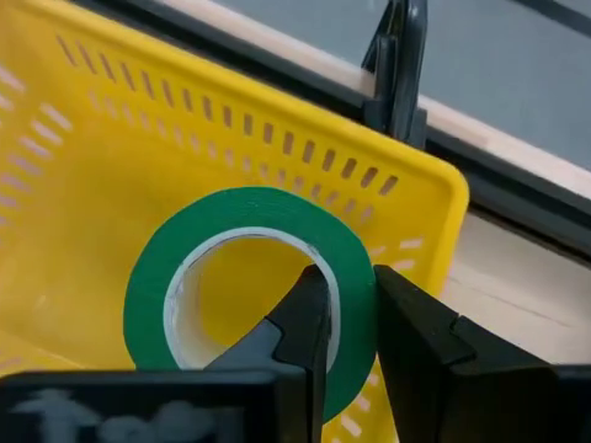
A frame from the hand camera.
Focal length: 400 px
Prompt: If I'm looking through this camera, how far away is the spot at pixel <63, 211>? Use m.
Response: That's 0.159 metres.

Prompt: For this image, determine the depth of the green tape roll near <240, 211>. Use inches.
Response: Close to 4.2 inches.

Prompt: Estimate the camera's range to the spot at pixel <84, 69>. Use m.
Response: It's roughly 0.136 metres from the lens.

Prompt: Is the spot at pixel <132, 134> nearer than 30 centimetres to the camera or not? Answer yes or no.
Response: Yes

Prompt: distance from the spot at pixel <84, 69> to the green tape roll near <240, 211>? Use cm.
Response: Estimated: 7.9 centimetres.

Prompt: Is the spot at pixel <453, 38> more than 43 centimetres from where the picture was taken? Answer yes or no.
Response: Yes

